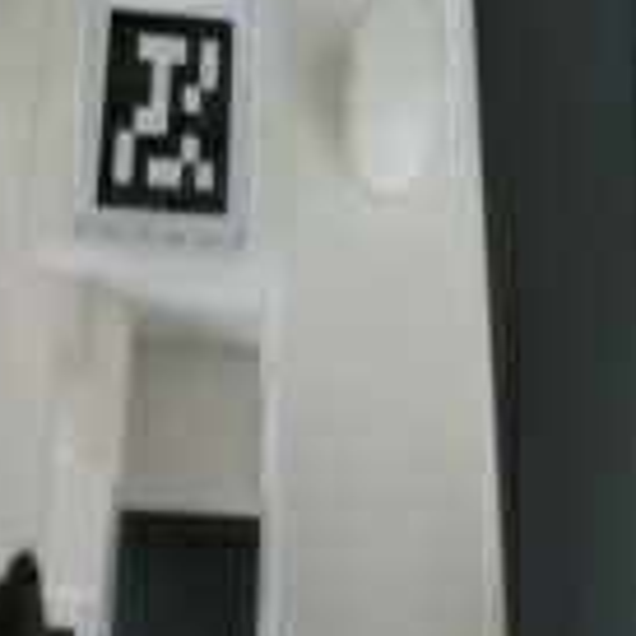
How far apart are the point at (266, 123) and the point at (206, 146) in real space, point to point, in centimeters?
1.0 centimeters
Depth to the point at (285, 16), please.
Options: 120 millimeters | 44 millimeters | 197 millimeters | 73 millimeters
120 millimeters
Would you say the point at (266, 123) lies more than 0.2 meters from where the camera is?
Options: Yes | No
No
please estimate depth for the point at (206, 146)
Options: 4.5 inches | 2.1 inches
4.5 inches
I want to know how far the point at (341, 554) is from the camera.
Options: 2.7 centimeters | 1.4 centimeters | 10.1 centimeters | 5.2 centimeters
10.1 centimeters
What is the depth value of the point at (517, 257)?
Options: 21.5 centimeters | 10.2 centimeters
21.5 centimeters
